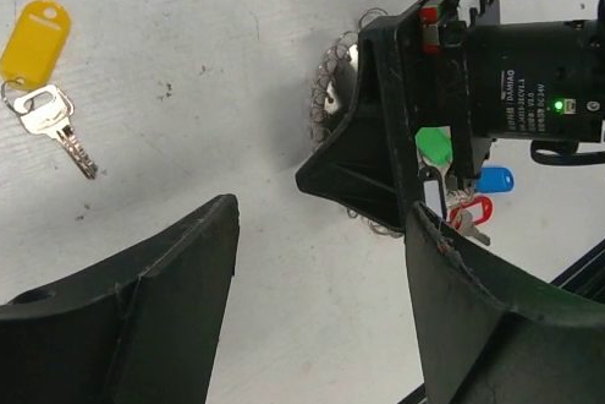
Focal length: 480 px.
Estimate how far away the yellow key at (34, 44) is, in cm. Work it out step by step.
Actual span ≈ 4.8 cm
Opposite edges: (17, 87), (53, 1)
Span in the image = √((53 − 17)² + (87 − 1)²) = 93 px
Distance = focal length × actual span / span in the image = 480 × 4.8 / 93 = 24.8 cm
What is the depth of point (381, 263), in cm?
35.5
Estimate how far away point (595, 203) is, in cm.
50.5
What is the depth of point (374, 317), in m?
0.350
